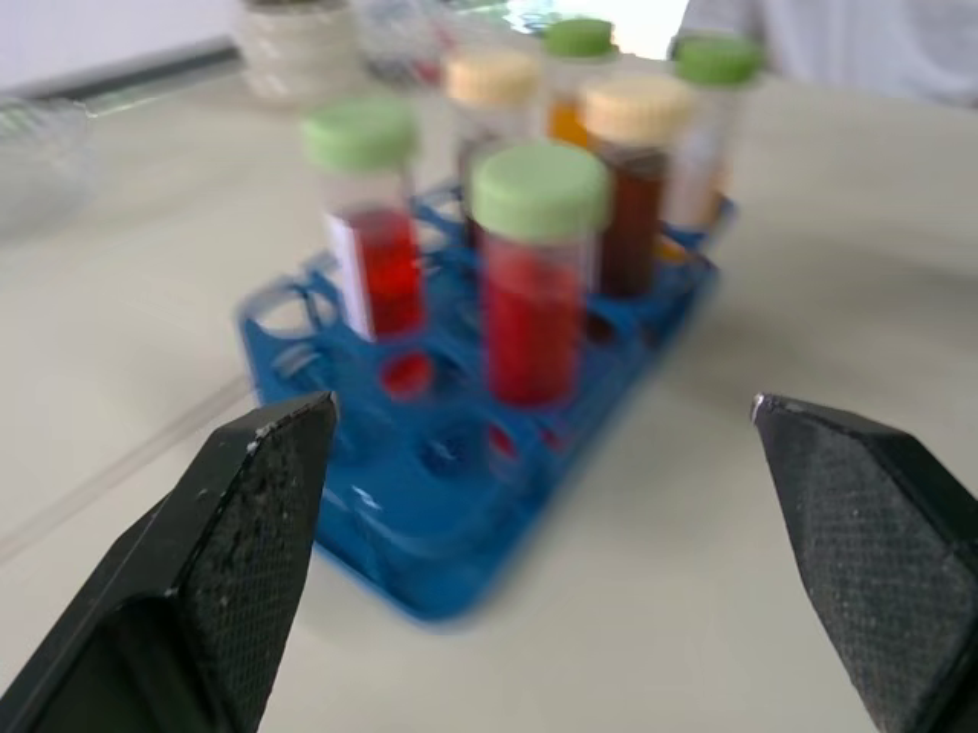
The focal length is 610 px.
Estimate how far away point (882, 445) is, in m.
0.071
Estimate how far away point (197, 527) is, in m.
0.060
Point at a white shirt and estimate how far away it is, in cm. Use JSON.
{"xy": [911, 49], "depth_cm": 72.6}
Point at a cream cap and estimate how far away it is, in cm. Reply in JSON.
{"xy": [630, 110], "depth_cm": 19.3}
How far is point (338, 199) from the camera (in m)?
0.181
